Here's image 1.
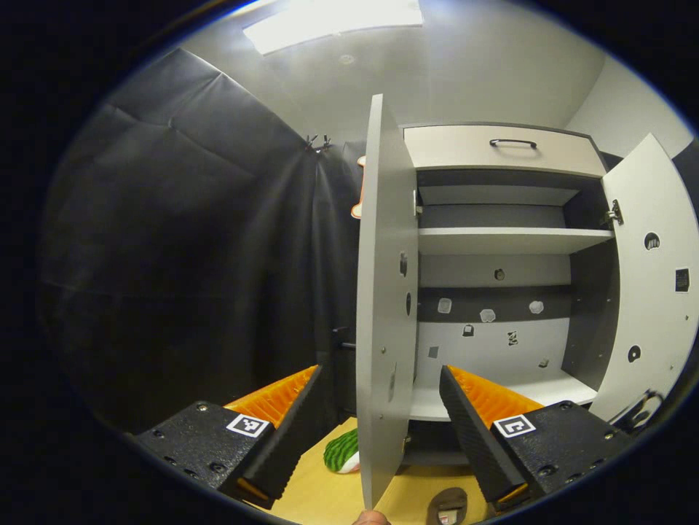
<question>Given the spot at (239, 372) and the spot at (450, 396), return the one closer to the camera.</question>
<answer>The spot at (450, 396).</answer>
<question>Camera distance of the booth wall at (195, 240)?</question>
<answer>18.4 inches.</answer>
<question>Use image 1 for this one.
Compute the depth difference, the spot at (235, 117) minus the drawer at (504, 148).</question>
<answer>5.0 inches.</answer>
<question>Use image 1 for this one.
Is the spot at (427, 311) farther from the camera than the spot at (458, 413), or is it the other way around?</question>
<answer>The spot at (427, 311).</answer>
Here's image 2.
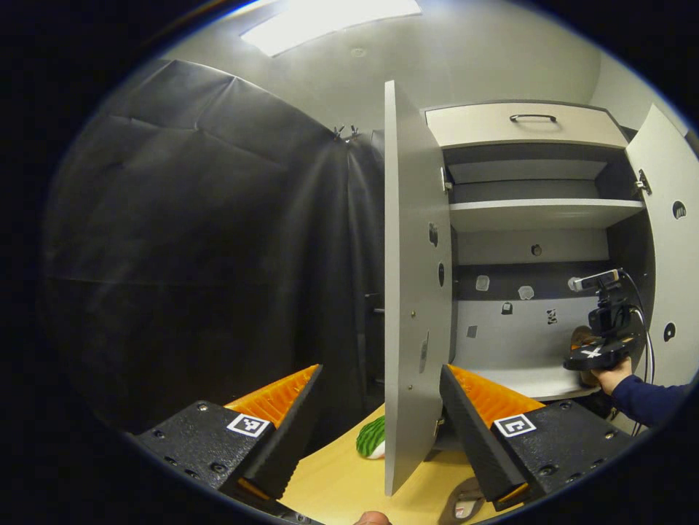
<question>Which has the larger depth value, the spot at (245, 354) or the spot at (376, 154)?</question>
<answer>The spot at (376, 154).</answer>
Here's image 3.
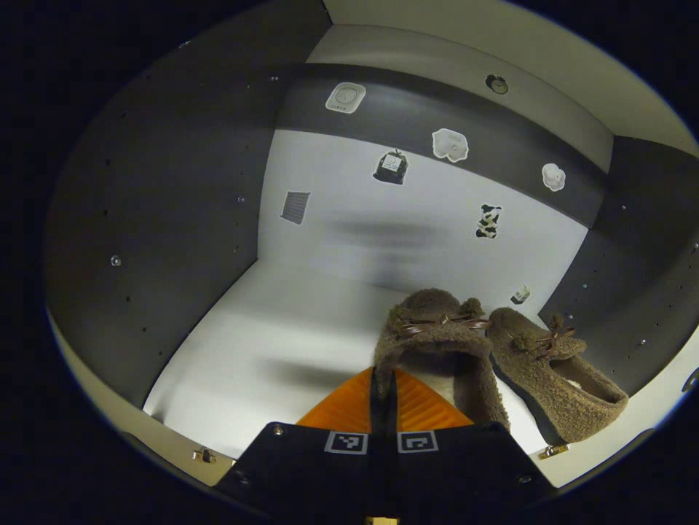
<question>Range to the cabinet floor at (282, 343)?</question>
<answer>7.9 inches.</answer>
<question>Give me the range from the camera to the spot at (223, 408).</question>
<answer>4.9 inches.</answer>
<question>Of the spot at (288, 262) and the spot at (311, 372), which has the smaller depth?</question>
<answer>The spot at (311, 372).</answer>
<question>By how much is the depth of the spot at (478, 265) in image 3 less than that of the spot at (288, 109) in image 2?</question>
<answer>15.2 inches.</answer>
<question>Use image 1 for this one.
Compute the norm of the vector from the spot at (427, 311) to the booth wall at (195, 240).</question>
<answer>24.6 inches.</answer>
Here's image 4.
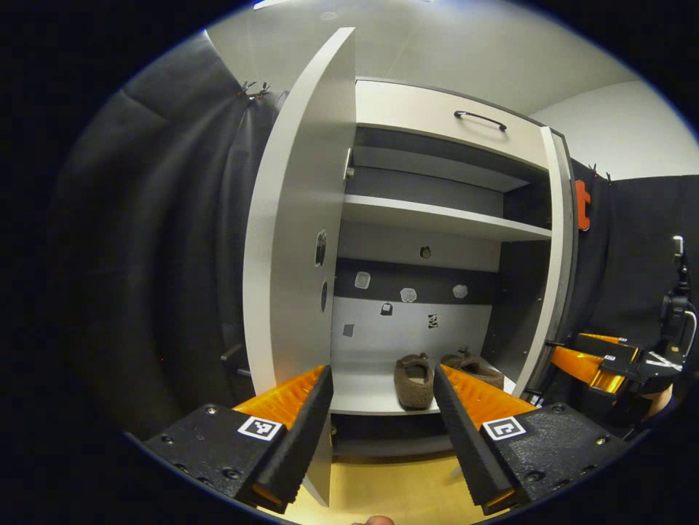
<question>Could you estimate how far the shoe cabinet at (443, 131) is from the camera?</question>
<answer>12.0 inches.</answer>
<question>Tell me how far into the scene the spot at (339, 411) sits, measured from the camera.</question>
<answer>15.3 inches.</answer>
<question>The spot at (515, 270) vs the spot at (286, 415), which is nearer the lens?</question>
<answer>The spot at (286, 415).</answer>
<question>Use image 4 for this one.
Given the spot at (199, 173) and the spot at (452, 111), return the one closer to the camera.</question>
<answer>The spot at (452, 111).</answer>
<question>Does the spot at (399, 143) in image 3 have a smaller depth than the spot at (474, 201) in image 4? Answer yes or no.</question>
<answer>Yes.</answer>
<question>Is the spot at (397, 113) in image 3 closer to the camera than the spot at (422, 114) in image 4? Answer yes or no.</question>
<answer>Yes.</answer>
